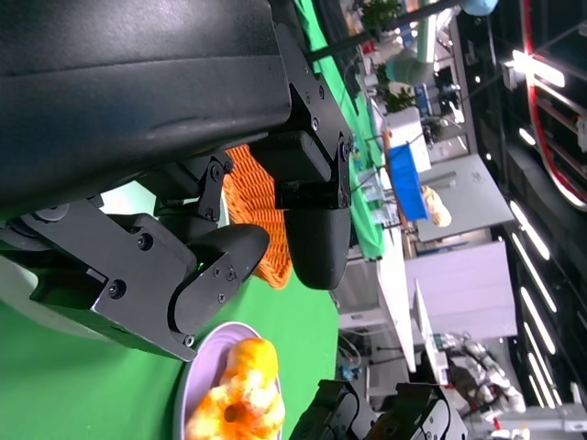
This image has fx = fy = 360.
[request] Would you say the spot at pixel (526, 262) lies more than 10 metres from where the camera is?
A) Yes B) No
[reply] B
